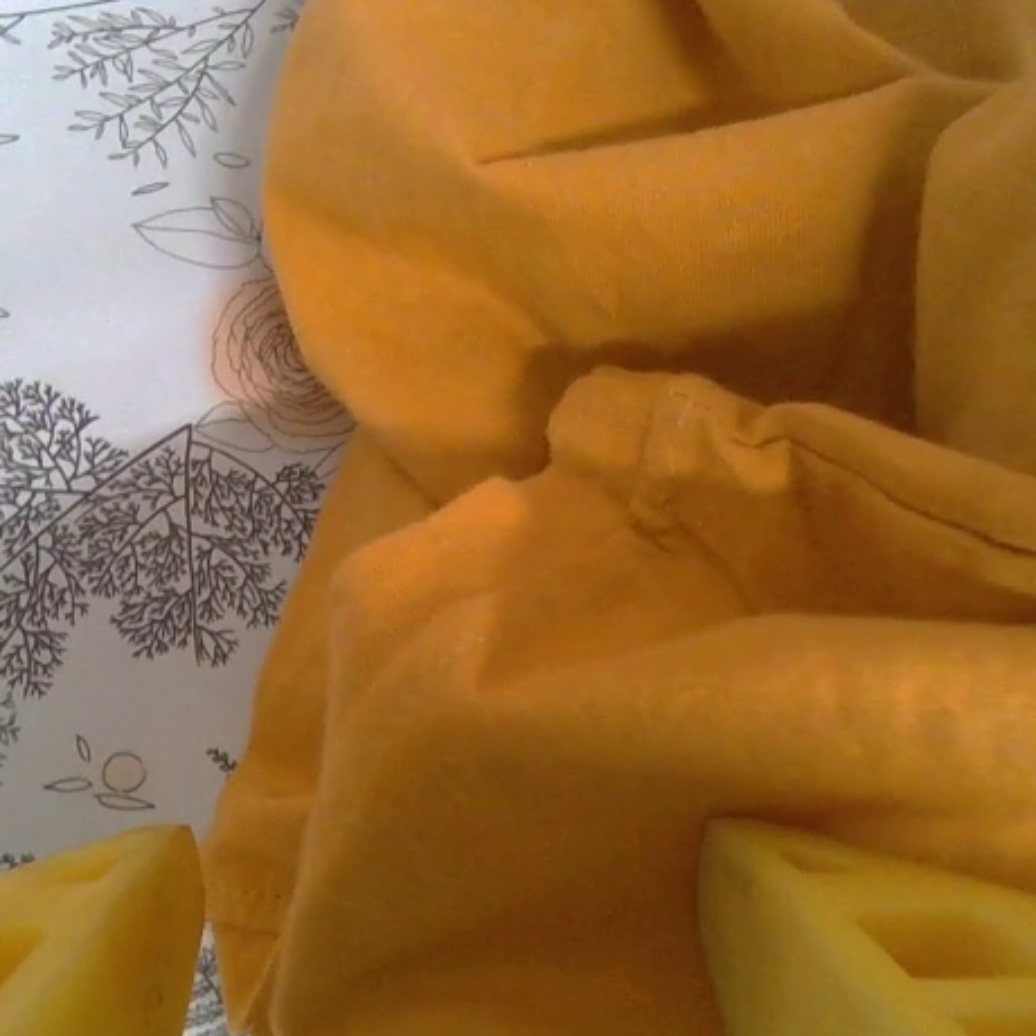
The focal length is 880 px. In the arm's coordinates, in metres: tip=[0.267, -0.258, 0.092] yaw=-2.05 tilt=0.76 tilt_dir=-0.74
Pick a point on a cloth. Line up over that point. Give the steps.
Cloth: at (724, 323)
Where the gripper would land: (450, 860)
Error right in the picture ≈ 0.040 m
Error up in the picture ≈ 0.068 m
Picture right, in the arm's axes = (cos(yaw), sin(yaw)) = (cos(-2.05), sin(-2.05)) = (-0.461, -0.887)
Picture up, in the arm's axes = (-sin(yaw), cos(yaw)) = (0.887, -0.461)
Move = error right × picture right + error up × picture up = 0.040 × (-0.461, -0.887) + 0.068 × (0.887, -0.461) = (0.042, -0.067) m
Target = tip + move = (0.267, -0.258) + (0.042, -0.067) = (0.309, -0.325) m
Length of the move = √(0.042² + (-0.067)²) = 0.079 m
Already lined up (within 0.02 m)? 0.079 ≥ 0.02, so no
